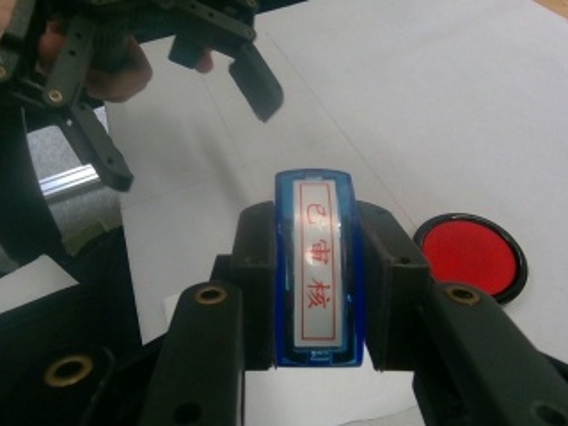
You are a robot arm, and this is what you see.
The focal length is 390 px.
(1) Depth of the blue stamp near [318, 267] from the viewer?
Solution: Roughly 83 millimetres
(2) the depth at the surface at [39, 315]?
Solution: Roughly 263 millimetres
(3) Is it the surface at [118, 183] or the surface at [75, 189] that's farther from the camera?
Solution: The surface at [75, 189]
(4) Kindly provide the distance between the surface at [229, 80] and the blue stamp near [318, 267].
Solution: Roughly 360 millimetres
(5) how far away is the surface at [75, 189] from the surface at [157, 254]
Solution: Roughly 1183 millimetres
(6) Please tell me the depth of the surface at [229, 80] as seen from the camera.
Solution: Roughly 404 millimetres
